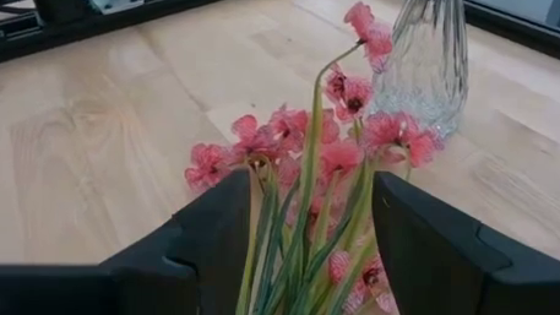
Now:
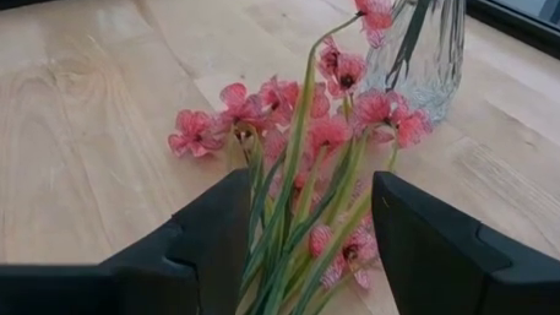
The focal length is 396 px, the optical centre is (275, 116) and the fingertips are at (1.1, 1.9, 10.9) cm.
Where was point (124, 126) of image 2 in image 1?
[141, 163]
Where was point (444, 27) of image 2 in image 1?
[446, 43]
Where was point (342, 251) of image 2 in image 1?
[362, 276]
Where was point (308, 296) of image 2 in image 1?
out of view
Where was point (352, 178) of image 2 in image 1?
[367, 201]
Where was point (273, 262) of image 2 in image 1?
[295, 292]
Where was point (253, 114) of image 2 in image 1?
[265, 144]
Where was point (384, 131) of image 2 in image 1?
[395, 151]
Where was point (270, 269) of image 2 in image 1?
[292, 299]
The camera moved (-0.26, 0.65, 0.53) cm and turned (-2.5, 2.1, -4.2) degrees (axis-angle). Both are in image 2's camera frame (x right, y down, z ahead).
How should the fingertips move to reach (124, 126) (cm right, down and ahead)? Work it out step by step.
Same point in image 1: (141, 163)
Lens distortion: small, but there's too little parallax to triangulate reliably
Depth ~ 27.1 cm
Right of the camera = (x - centre x) * depth / focal length = (124 - 275) * 27.1 / 396 = -10.3 cm
Down from the camera = (y - centre y) * depth / focal length = (126 - 116) * 27.1 / 396 = 0.7 cm
From the fingertips = (right, down, depth) - fingertips = (-10.3, 0.7, 27.1) - (1.1, 1.9, 10.9) = (-11.4, -1.2, 16.2) cm
Between the fingers? no
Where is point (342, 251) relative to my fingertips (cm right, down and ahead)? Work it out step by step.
Same point in image 1: (362, 276)
Lens distortion: small
Without the rotation = (362, 276) rotated by (2.5, -2.1, 4.2) degrees = (335, 260)
Shift in y = 260 - 251 = 9 px, too small to triangulate
Depth ~ 19.4 cm
Right of the camera = (x - centre x) * depth / focal length = (342 - 275) * 19.4 / 396 = 3.3 cm
Down from the camera = (y - centre y) * depth / focal length = (251 - 116) * 19.4 / 396 = 6.6 cm
From the fingertips = (right, down, depth) - fingertips = (3.3, 6.6, 19.4) - (1.1, 1.9, 10.9) = (2.2, 4.7, 8.5) cm
Between the fingers? no
